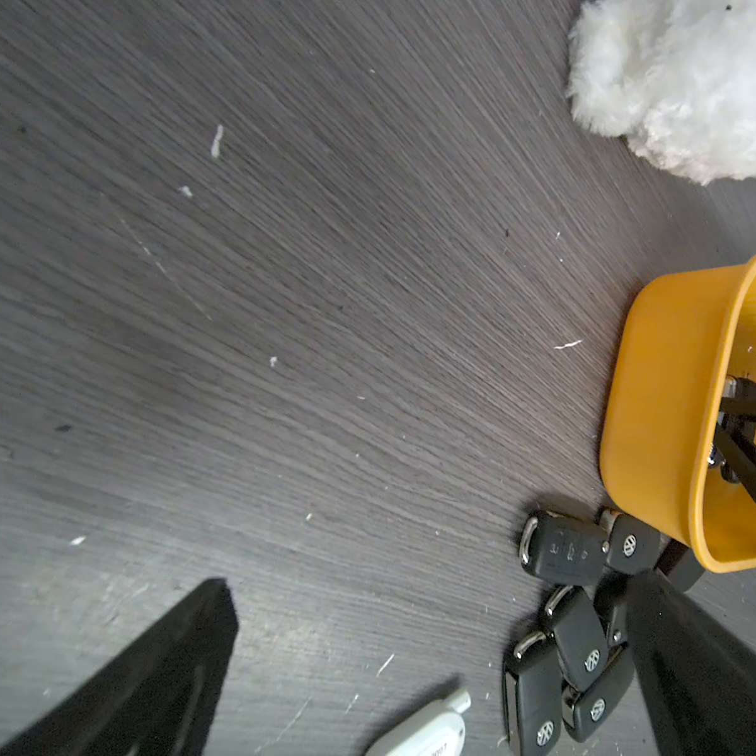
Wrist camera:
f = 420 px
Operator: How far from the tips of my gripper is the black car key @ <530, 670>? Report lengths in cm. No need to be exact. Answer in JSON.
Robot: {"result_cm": 18}
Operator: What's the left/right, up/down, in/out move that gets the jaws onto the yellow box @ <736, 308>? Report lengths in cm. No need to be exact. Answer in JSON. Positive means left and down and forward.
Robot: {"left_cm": -15, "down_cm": -2, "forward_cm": 13}
